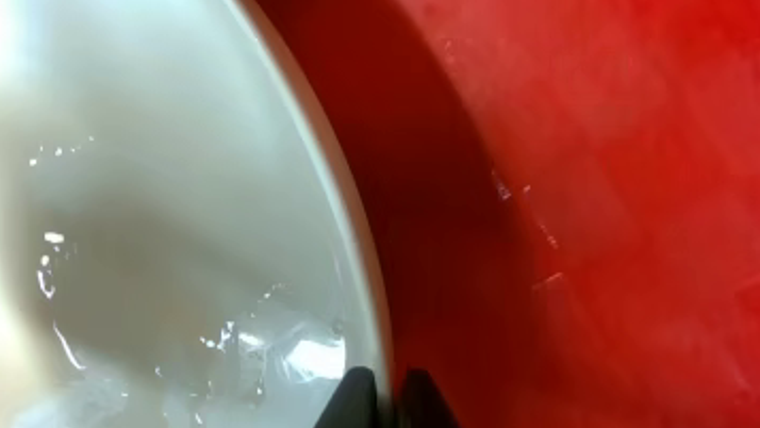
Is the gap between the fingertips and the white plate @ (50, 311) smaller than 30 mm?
no
